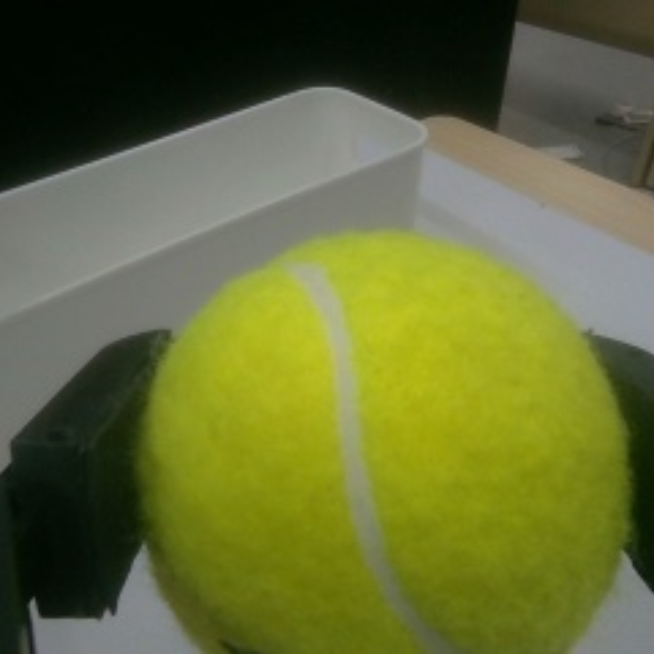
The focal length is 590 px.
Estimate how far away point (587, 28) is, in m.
1.61
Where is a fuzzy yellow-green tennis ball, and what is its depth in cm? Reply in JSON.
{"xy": [385, 464], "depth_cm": 5.8}
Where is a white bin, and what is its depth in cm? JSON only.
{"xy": [246, 183], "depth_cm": 35.0}
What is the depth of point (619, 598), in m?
0.21
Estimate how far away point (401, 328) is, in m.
0.06
